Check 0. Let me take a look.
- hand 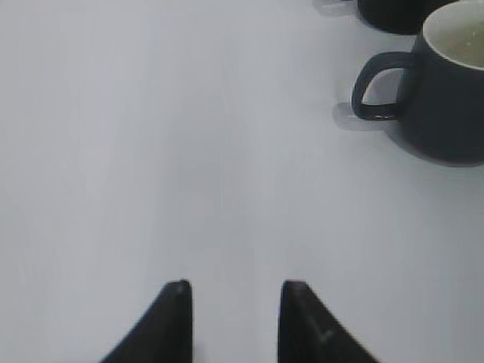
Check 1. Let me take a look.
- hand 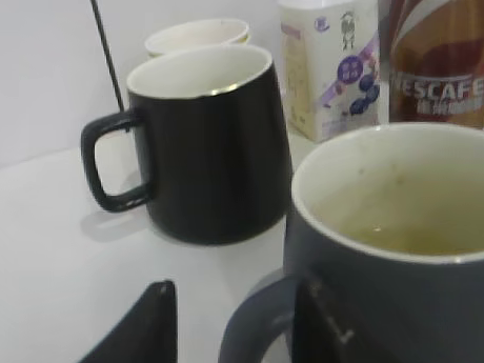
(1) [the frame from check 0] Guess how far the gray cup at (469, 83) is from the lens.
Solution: 33.0 cm
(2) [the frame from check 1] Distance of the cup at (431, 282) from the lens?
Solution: 13.2 cm
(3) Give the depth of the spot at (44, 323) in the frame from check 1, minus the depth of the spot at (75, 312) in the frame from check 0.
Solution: -6.4 cm
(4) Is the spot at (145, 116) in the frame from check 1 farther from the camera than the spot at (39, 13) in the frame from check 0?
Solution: nope
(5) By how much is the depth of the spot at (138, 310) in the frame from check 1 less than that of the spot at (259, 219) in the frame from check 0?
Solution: 24.9 cm
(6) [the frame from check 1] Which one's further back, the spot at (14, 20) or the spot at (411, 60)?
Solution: the spot at (14, 20)
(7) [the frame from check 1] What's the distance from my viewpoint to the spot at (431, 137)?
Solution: 19.2 cm
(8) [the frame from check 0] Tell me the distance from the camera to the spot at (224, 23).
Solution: 51.2 cm
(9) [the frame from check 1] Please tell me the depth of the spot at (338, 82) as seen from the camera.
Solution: 36.0 cm
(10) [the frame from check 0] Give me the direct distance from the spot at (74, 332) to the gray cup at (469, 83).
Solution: 28.4 cm
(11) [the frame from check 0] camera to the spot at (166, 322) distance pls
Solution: 9.5 cm
